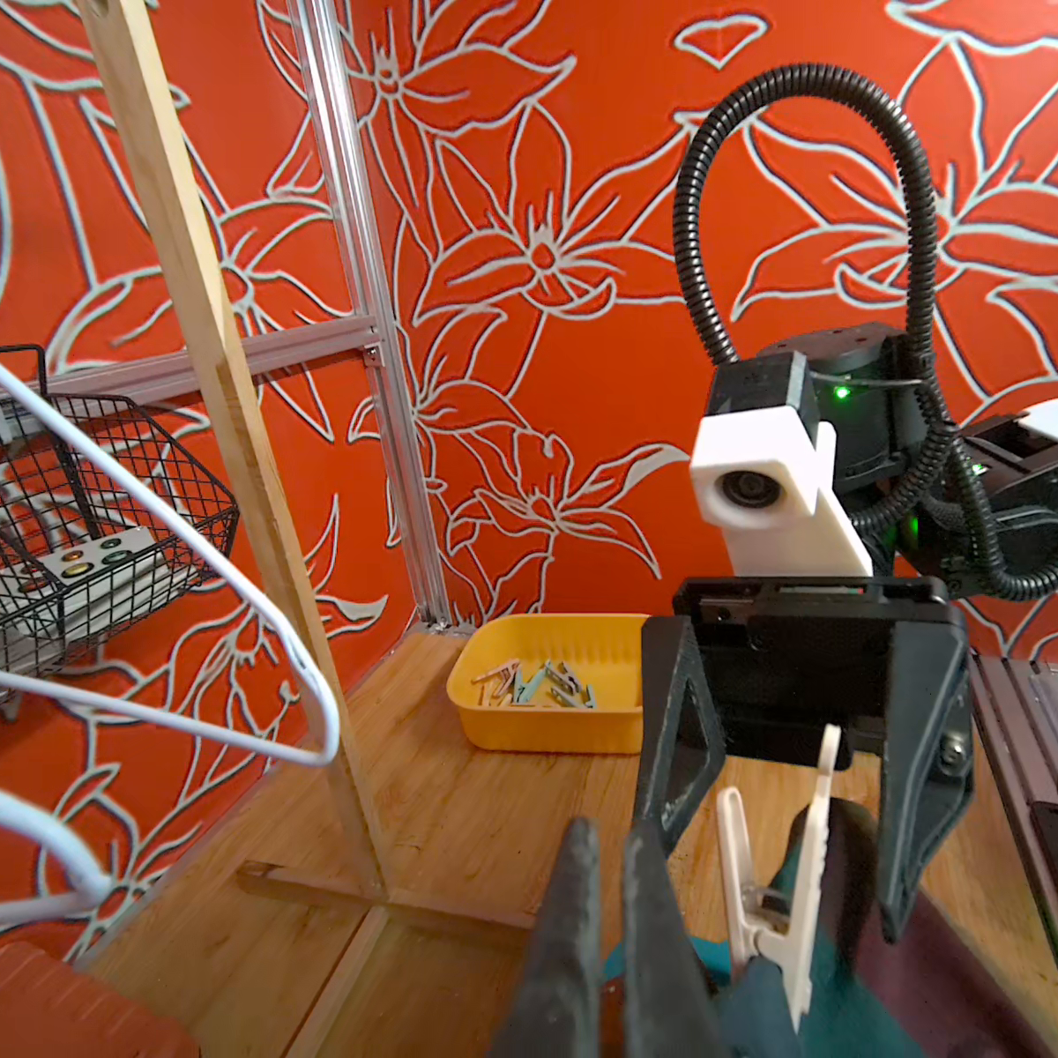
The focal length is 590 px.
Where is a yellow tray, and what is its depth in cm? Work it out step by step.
Pixel: (592, 641)
Edges: (544, 751), (547, 613)
Size in the image = sqrt((547 - 544)**2 + (751 - 613)**2) = 138 px
Actual size ~ 16.7 cm
Depth = focal length * actual size / size in the image = 590 * 16.7 / 138 = 71.4 cm
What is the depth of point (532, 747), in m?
0.625
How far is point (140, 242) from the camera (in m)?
0.506
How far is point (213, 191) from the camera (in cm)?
56.8
